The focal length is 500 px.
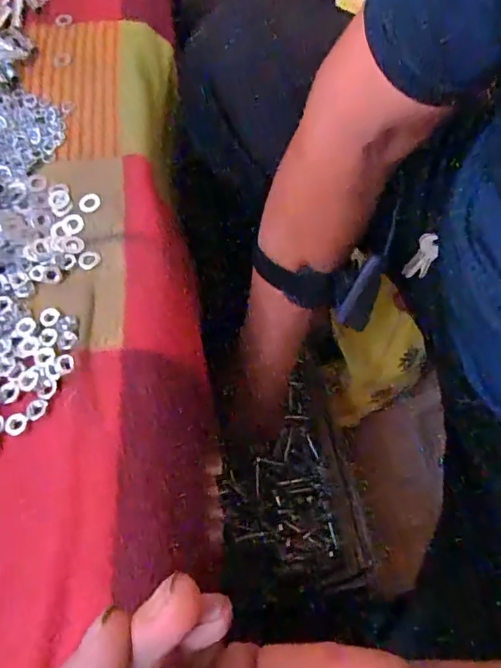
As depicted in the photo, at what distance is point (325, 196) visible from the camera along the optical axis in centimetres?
39.4

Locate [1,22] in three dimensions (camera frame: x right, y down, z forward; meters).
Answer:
(-0.234, -0.293, 0.468)

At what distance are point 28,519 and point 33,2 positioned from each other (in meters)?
0.474

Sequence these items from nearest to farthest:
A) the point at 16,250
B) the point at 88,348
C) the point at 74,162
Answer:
1. the point at 88,348
2. the point at 16,250
3. the point at 74,162

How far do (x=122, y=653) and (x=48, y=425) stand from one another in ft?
0.584

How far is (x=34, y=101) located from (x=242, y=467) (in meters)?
0.452

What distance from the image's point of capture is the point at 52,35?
463 mm

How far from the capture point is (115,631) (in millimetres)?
161

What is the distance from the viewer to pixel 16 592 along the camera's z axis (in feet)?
0.902

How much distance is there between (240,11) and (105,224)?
1.694 ft

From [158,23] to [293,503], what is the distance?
2.246 ft

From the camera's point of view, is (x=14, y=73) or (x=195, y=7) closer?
(x=14, y=73)

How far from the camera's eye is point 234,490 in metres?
0.610

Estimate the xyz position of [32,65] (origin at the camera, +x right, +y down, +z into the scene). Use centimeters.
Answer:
(-19.7, -24.2, 44.8)

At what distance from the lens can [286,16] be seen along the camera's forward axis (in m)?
0.727

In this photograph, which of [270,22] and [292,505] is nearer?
[292,505]

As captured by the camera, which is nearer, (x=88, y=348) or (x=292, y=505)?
(x=88, y=348)

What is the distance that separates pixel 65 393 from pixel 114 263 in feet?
0.340

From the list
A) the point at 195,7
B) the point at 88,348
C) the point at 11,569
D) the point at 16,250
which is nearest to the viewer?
the point at 11,569

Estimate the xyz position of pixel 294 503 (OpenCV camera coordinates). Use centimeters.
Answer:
(5.4, 20.8, 60.9)

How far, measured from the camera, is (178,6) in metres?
0.690

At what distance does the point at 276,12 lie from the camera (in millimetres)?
723

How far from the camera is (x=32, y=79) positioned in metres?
0.443
